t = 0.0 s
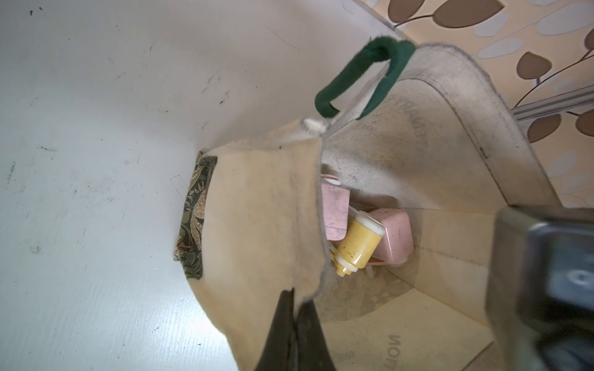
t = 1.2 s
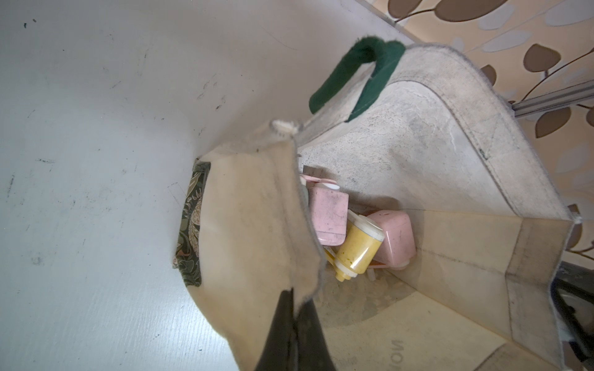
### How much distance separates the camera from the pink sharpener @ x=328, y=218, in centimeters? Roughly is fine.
24

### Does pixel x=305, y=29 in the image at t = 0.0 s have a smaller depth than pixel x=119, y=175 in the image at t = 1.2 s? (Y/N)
N

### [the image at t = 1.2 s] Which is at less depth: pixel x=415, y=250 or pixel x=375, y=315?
pixel x=375, y=315

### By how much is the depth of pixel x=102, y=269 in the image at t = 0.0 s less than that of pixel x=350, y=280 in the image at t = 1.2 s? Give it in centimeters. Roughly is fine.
9

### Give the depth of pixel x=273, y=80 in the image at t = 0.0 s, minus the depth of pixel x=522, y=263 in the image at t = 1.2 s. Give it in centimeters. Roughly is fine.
10

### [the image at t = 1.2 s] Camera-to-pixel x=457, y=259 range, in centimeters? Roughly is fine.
27

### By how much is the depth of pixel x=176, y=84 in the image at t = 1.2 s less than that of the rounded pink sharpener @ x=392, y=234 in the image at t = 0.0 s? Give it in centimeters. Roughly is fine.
5

